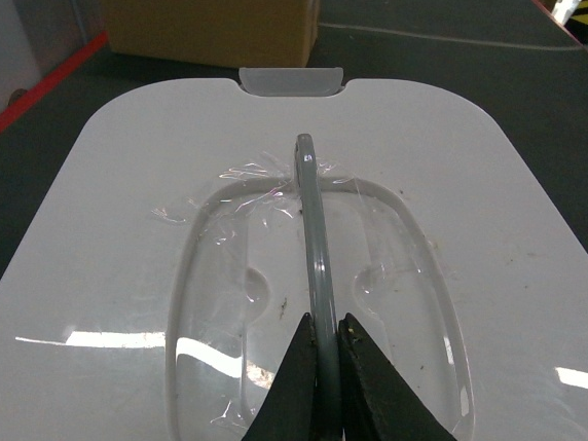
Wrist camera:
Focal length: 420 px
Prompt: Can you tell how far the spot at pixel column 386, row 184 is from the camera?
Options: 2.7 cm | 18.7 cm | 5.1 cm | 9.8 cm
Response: 18.7 cm

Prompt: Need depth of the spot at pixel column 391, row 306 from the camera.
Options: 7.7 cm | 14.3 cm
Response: 14.3 cm

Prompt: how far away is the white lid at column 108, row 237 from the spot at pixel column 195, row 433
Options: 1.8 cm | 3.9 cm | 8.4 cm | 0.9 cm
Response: 8.4 cm

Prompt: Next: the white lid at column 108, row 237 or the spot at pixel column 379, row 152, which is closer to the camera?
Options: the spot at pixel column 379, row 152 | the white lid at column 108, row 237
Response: the white lid at column 108, row 237

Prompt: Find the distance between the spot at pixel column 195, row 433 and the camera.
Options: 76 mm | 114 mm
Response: 114 mm

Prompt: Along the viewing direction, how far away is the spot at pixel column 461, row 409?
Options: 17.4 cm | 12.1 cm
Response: 12.1 cm

